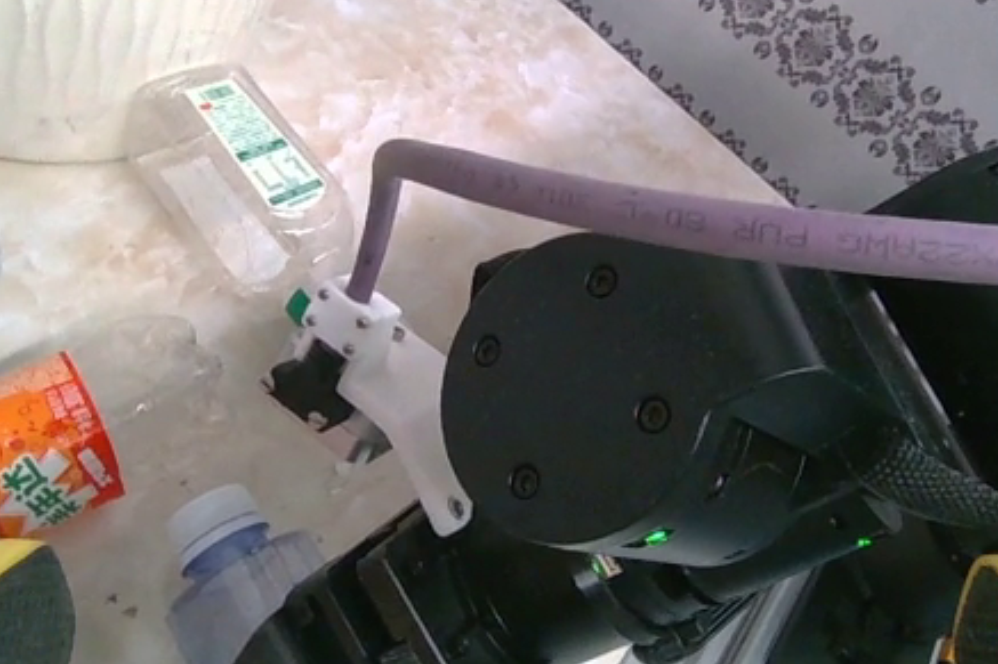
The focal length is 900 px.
### how far the orange-labelled bottle at 21,450 from gripper fingers
24.7 cm

